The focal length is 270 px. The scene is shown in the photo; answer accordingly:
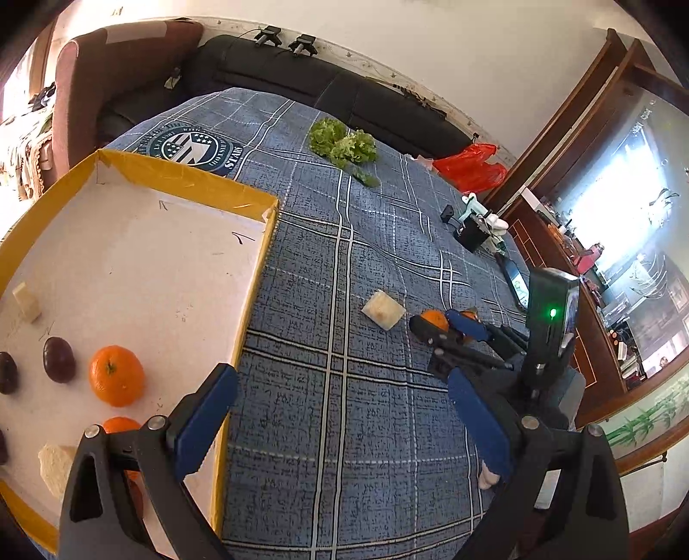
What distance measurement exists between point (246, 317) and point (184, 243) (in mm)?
110

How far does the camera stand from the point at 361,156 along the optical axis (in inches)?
17.55

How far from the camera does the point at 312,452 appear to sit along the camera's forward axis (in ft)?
0.511

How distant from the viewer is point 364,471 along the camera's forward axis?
16.2 centimetres

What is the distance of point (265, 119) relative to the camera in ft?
1.344

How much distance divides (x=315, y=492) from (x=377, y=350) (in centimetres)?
13.5

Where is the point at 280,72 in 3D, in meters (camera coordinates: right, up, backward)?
(-0.328, 1.126, -0.998)

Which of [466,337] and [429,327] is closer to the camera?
[429,327]

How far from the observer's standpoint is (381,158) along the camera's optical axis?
0.534 metres

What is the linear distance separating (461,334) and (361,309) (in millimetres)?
116

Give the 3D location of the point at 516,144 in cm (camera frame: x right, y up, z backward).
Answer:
(125.3, 104.8, -140.1)

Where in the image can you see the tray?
(254,275)

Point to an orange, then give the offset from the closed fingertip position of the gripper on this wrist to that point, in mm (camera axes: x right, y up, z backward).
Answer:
[432,319], offset (91, 4, -127)

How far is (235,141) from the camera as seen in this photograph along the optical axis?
0.333 metres

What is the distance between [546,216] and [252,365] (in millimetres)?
1441

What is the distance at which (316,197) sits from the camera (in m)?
0.325

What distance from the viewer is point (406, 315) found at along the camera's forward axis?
0.922 ft

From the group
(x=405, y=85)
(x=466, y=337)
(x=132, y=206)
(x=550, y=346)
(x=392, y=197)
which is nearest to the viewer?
(x=550, y=346)

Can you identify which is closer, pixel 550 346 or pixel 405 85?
pixel 550 346
